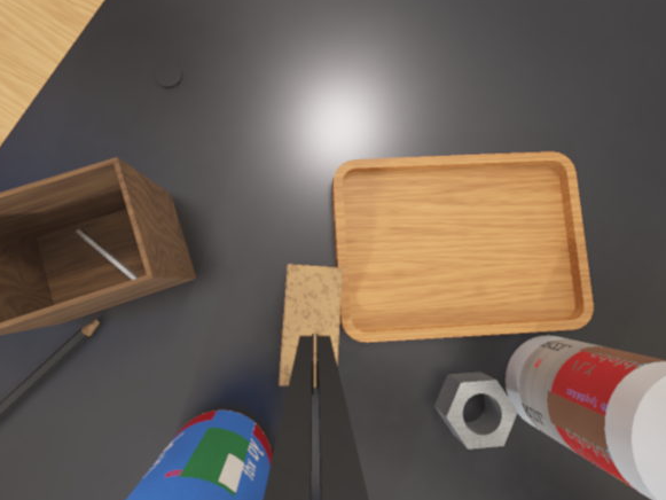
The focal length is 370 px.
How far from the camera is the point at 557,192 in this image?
0.27 m

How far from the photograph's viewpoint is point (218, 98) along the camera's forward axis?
0.25 metres

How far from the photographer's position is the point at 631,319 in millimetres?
269

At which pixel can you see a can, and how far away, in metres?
[197, 490], 0.146 metres

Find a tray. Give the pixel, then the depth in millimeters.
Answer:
[460, 245], 258 millimeters

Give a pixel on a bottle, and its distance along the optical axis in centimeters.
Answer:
(629, 418), 16.7 centimeters

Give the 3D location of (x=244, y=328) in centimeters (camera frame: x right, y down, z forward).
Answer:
(-5.9, 5.2, 24.2)

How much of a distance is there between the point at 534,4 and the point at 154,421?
0.40 metres

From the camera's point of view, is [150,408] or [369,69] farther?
[369,69]

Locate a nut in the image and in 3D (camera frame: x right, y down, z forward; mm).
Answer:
[491,416], at (99, 106, 244)

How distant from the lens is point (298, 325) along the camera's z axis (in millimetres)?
197

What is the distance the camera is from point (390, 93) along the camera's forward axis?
0.27 meters

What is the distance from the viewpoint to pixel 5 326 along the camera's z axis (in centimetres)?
15.9

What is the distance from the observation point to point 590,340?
0.870 ft

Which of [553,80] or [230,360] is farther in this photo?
[553,80]

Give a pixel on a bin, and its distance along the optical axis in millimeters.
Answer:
(47, 255), 230 millimeters

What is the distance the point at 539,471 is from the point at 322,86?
0.30 metres

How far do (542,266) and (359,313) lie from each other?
13.1 cm

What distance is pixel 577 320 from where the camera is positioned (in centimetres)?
25.4

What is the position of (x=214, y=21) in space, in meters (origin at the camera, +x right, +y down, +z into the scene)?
(-0.086, -0.165, 0.256)

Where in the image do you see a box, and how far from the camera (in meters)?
(310,311), 0.198 meters

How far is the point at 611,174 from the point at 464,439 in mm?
212
